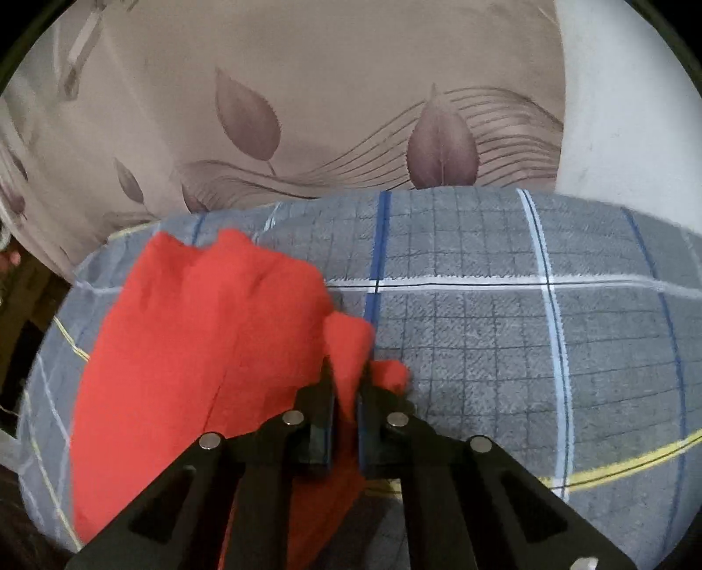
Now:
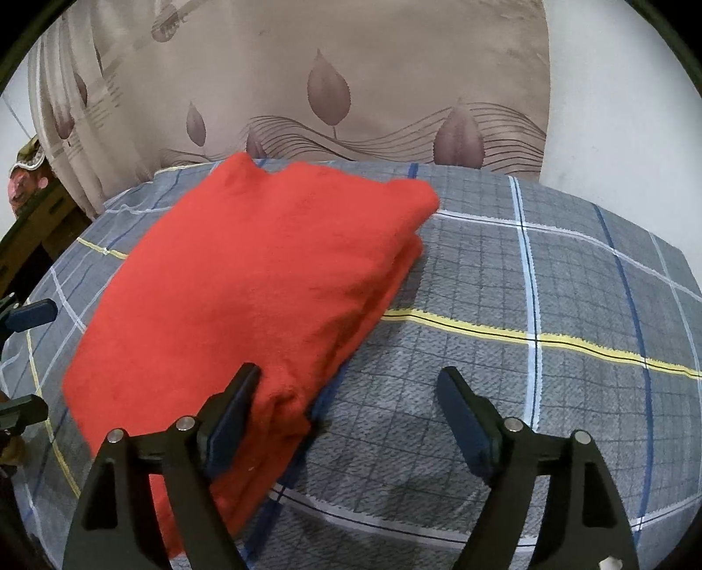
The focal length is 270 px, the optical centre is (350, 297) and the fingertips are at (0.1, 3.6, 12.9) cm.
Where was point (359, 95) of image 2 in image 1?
[287, 113]
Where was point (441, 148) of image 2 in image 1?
[417, 161]
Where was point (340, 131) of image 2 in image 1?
[277, 165]
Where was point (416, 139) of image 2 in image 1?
[382, 154]
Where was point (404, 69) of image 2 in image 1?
[336, 63]
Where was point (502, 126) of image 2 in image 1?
[499, 118]
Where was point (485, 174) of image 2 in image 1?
[485, 194]
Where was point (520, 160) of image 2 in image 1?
[527, 163]
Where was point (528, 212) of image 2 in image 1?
[553, 255]
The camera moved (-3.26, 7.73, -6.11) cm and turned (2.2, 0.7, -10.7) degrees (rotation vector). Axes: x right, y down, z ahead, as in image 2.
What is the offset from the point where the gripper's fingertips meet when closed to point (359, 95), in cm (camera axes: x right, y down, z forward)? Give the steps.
Match in image 1: (287, 113)
Lens distortion: too large to triangulate
Depth ≈ 22.5 cm
Right of the camera ≈ 1.0 cm
Down from the camera ≈ -21.2 cm
Offset = (right, down, depth) − fingertips = (1.0, -21.2, 22.5) − (0.1, 3.6, 12.9) = (0.9, -24.8, 9.6) cm
Between the fingers? no
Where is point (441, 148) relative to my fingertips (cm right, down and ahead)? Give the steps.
Match in image 1: (417, 161)
Lens distortion: too large to triangulate
Depth ≈ 25.0 cm
Right of the camera ≈ 9.9 cm
Down from the camera ≈ -16.3 cm
Offset = (right, down, depth) − fingertips = (9.9, -16.3, 25.0) − (0.1, 3.6, 12.9) = (9.8, -19.9, 12.1) cm
Between the fingers? no
